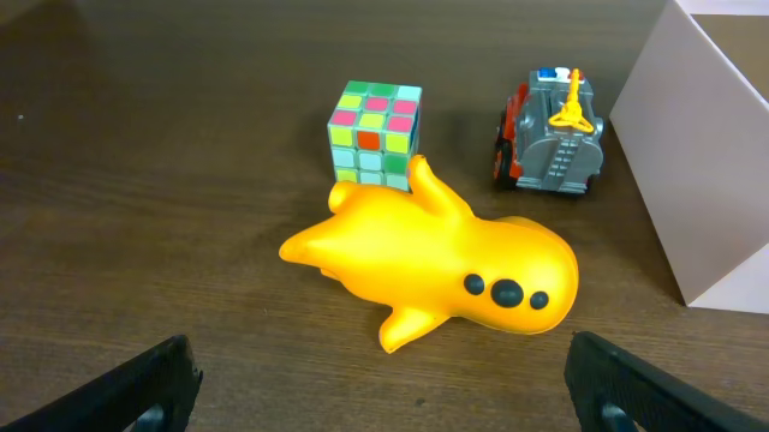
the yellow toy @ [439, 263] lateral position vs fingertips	Right: 2.6 cm
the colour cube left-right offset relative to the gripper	Left: 0.7 cm
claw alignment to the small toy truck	Right: 9.5 cm / up: 1.6 cm
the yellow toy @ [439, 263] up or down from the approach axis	Down
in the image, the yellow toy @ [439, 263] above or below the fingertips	Above
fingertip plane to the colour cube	19.0 cm
